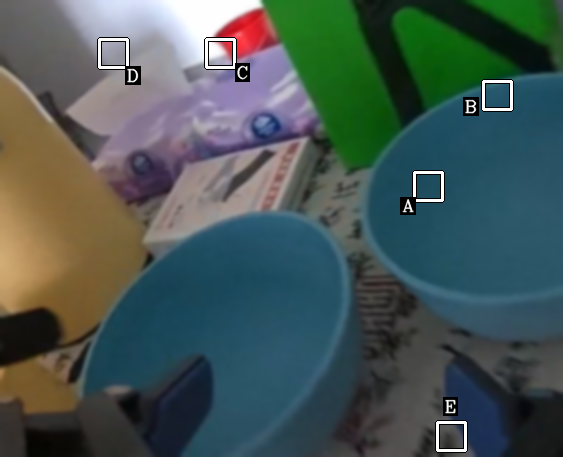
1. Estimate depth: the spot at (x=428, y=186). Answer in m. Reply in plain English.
I'd estimate 0.271 metres.
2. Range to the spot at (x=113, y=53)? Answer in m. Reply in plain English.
Close to 3.365 metres.
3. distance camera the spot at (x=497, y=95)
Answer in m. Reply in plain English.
About 0.261 metres from the camera.
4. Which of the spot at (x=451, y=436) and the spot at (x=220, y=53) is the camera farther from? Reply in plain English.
the spot at (x=220, y=53)
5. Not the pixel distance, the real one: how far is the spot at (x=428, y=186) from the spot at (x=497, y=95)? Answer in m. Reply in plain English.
Approximately 0.062 metres.
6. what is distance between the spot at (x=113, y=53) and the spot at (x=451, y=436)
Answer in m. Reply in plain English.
3.604 metres
